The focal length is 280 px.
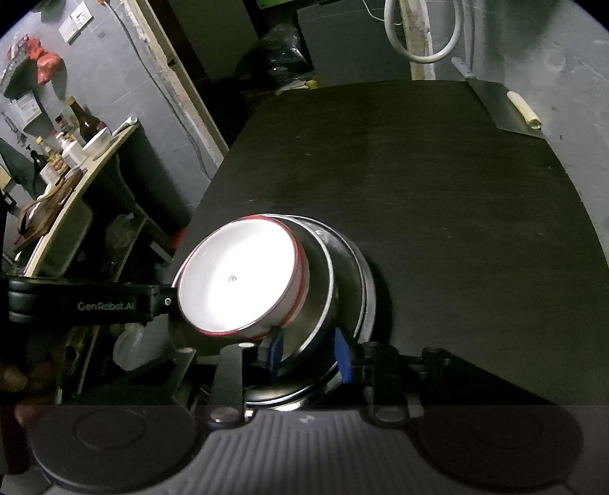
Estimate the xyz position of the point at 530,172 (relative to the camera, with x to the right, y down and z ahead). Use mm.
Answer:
(255, -105, 238)

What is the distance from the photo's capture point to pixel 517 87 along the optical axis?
0.980 ft

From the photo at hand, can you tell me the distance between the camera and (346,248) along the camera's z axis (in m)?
0.181

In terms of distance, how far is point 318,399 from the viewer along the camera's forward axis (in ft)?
0.498

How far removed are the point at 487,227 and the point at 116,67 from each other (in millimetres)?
1080

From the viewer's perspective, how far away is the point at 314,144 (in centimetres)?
35.7

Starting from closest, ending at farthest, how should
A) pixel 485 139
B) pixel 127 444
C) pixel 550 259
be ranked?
pixel 127 444
pixel 550 259
pixel 485 139

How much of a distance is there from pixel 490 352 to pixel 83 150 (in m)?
1.168

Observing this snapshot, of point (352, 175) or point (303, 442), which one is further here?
point (352, 175)

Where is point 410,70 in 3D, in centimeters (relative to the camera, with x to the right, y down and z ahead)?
(39.4, -74.8, 85.9)

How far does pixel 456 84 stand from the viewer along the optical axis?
1.227ft

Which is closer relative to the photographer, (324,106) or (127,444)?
(127,444)

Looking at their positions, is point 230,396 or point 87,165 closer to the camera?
point 230,396

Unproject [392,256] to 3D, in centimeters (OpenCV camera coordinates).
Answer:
(7.2, -0.6, 23.5)

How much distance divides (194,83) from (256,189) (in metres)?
0.731

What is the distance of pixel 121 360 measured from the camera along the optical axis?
877 millimetres

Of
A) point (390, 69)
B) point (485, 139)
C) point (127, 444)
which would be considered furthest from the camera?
point (390, 69)

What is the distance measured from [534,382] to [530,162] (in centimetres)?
25.3

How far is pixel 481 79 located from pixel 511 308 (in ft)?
1.830

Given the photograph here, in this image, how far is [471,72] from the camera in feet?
1.197

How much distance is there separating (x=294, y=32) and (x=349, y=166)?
1602 mm

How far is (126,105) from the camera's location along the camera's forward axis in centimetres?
73.5

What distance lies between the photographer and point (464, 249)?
21.8cm
